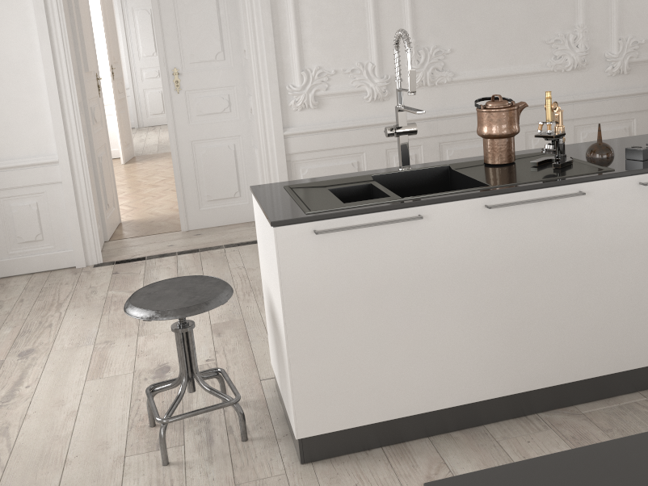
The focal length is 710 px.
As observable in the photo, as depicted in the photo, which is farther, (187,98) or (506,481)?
(187,98)

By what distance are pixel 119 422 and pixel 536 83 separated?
4.07 meters

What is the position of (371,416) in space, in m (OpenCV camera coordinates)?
(0.17, 0.61, 2.60)

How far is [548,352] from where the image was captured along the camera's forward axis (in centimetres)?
269

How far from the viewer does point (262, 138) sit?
519 centimetres

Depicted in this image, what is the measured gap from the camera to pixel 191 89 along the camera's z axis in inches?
218

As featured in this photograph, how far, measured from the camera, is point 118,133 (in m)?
9.37

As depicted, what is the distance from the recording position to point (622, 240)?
8.65 ft

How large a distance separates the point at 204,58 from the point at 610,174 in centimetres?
373

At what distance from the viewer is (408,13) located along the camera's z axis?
5.15 meters

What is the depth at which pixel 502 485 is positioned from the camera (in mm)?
946

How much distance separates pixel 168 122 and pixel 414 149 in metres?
1.93

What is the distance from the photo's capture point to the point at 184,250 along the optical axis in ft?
17.4

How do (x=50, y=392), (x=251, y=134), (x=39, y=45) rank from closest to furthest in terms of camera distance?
(x=50, y=392) → (x=39, y=45) → (x=251, y=134)

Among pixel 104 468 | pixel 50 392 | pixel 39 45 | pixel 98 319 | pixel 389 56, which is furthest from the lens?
pixel 389 56

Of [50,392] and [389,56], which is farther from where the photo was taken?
[389,56]

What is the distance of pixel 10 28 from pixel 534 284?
3835 millimetres

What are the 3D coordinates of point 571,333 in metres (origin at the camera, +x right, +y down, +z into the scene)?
(0.92, 0.34, 2.69)

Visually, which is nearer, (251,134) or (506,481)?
(506,481)

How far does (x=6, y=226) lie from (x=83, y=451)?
2672 mm

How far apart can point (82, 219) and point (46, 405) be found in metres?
2.11

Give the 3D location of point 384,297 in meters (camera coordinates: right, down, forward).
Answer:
(0.21, 0.19, 2.49)

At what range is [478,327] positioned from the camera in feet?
8.54
